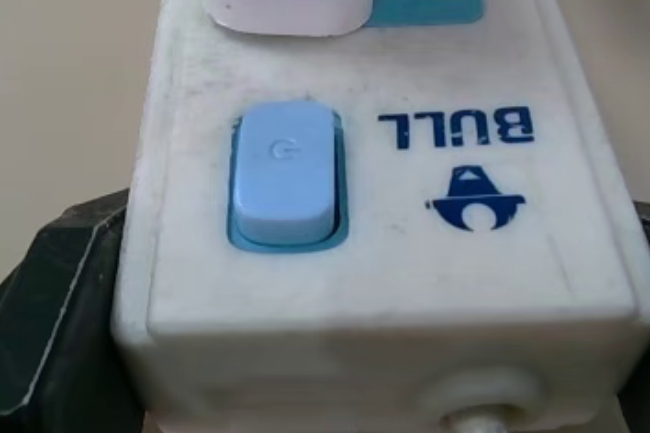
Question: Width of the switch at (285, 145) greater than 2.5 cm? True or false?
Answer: false

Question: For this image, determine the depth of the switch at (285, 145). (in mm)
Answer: 80 mm

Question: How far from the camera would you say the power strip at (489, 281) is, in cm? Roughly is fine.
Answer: 7 cm

